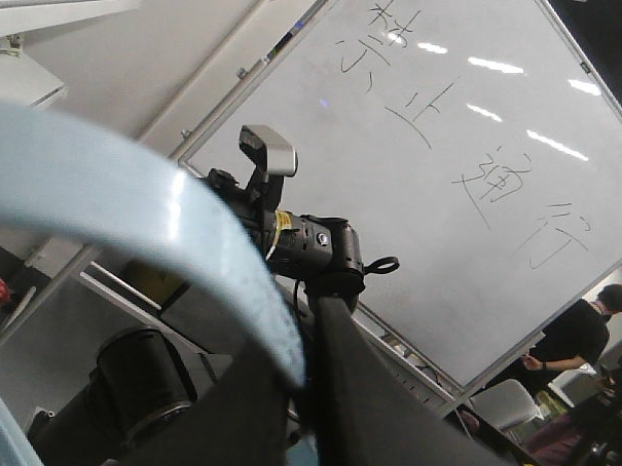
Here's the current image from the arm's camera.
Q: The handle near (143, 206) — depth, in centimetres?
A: 6.1 centimetres
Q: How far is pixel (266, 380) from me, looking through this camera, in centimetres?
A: 8.2 centimetres
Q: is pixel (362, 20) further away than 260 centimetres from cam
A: no
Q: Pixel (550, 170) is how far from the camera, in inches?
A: 53.2 inches
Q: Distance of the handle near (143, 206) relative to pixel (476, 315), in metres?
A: 1.555 metres
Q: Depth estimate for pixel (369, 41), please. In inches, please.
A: 45.5 inches
